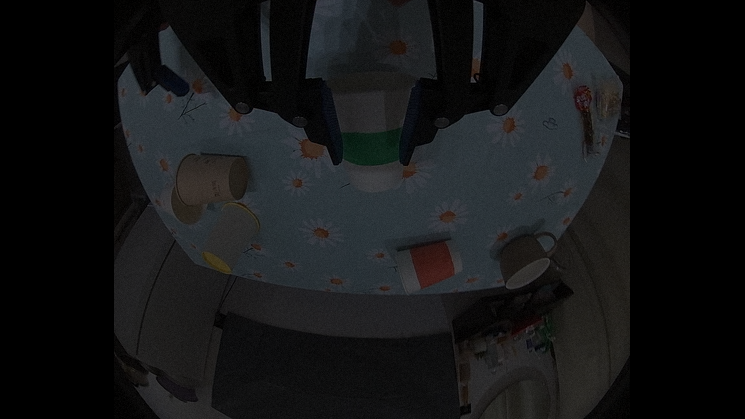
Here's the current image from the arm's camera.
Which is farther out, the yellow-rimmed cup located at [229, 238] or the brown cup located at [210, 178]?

the yellow-rimmed cup

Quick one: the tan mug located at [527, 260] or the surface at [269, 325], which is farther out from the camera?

the surface at [269, 325]

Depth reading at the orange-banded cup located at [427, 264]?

~26.3 cm

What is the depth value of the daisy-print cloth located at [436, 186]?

~23.0 cm

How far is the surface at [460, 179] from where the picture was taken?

~22.2 cm

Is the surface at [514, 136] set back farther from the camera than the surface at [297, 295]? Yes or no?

no

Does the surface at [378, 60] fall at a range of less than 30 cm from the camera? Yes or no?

yes

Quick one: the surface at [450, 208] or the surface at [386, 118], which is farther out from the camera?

the surface at [450, 208]

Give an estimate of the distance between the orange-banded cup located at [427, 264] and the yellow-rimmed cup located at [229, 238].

~28.1 cm

